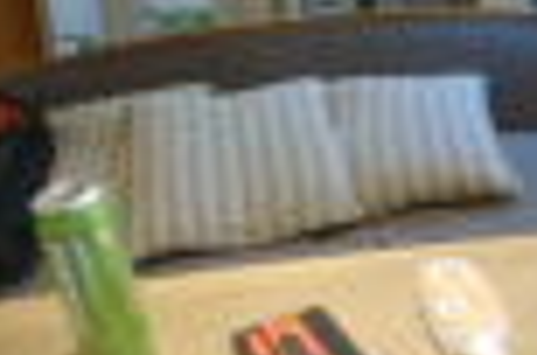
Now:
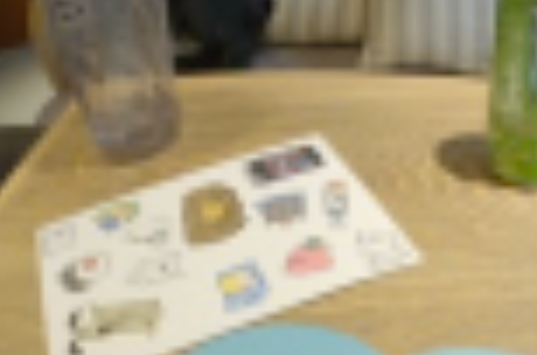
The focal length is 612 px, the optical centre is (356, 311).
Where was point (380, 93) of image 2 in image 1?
[38, 318]
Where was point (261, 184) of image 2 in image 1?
out of view
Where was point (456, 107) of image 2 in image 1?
hidden
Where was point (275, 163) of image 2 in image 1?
out of view
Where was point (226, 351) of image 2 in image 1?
out of view
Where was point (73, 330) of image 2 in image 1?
out of view
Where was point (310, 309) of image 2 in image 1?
out of view
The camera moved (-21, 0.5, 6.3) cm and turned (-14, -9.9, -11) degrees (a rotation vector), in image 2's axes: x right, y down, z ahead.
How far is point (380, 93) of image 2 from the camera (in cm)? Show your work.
In image 1: (38, 318)
Lens distortion: too large to triangulate
Estimated depth: about 48.5 cm
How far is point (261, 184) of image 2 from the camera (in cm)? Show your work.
In image 1: out of view, so can't triangulate
Estimated depth: about 40.4 cm
